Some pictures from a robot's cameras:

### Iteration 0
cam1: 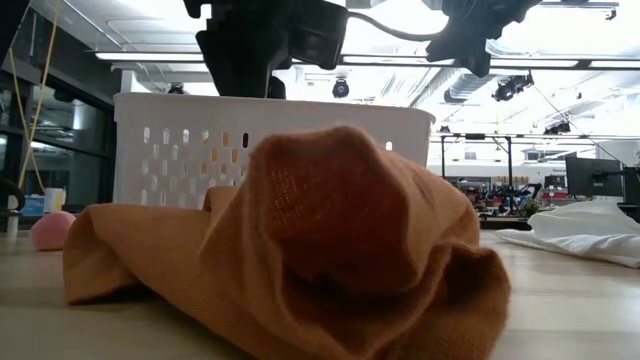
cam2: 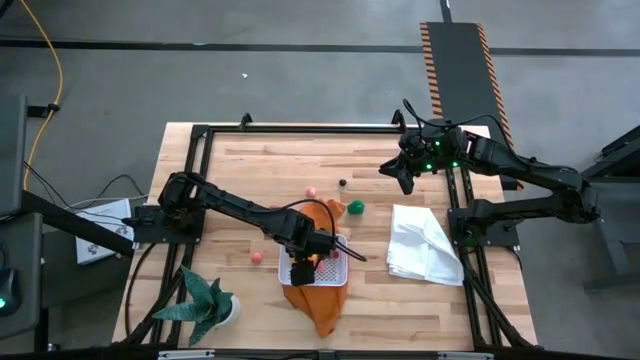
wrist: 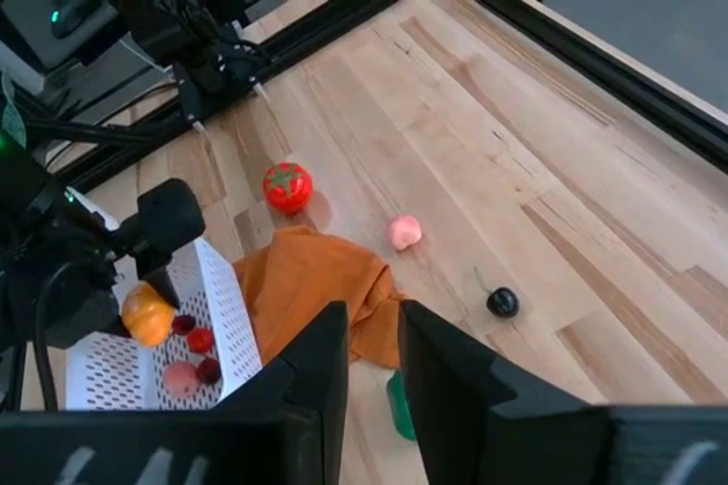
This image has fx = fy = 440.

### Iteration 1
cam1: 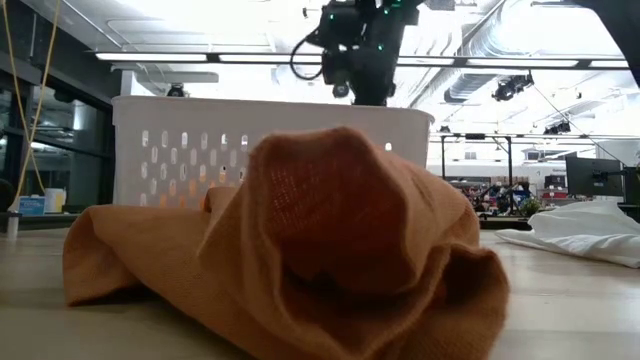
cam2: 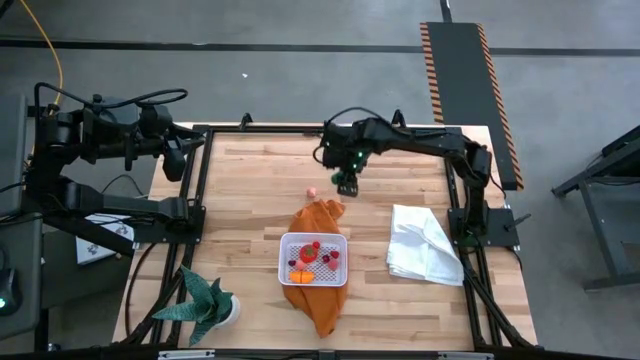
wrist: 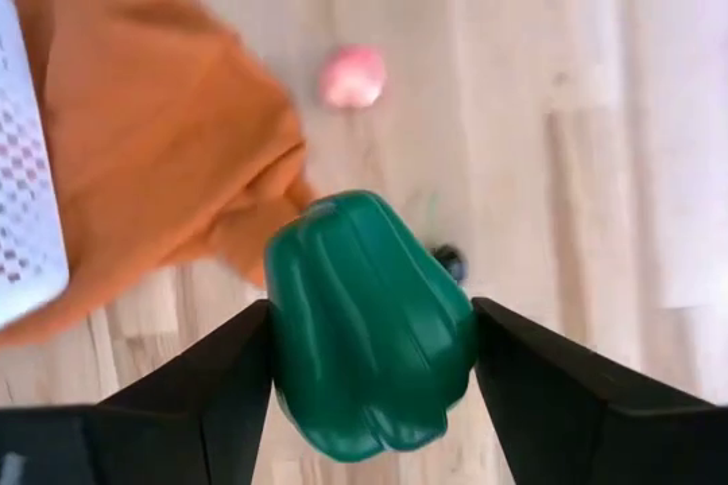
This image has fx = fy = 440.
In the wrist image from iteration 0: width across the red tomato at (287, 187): 5.2 centimeters
